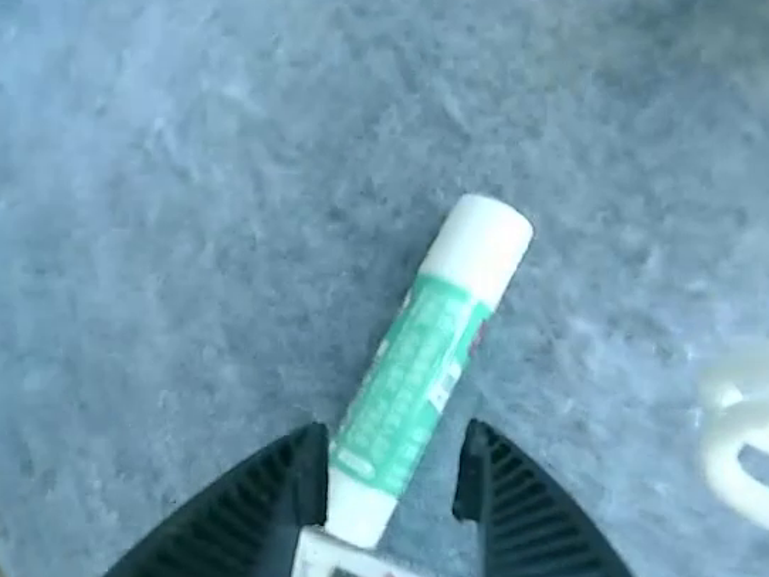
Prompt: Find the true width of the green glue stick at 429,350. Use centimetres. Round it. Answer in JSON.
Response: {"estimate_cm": 2}

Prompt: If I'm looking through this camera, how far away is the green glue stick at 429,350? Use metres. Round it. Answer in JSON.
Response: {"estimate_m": 0.14}

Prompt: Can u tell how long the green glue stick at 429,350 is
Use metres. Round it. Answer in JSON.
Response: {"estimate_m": 0.08}

